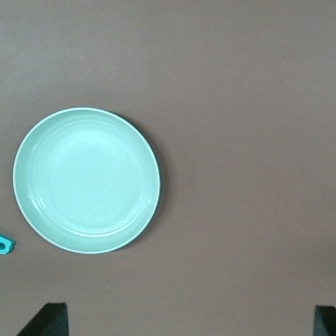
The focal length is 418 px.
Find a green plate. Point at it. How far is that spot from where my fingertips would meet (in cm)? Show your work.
Where the fingertips would meet: pixel (195, 314), depth: about 16.4 cm
Green plate: pixel (86, 179), depth: about 57.5 cm
Ahead = object depth - fingertip depth = 57.5 - 16.4 = 41.1 cm
Right of the fingertips: about -17.7 cm
Down from the fingertips: about -3.8 cm
Distance = sqrt(ahead^2 + right^2 + down^2) = sqrt(41.1^2 + (-17.7)^2 + (-3.8)^2) = 44.9 cm
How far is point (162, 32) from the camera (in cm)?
54.9
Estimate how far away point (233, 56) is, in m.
0.551
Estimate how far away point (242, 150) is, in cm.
56.8
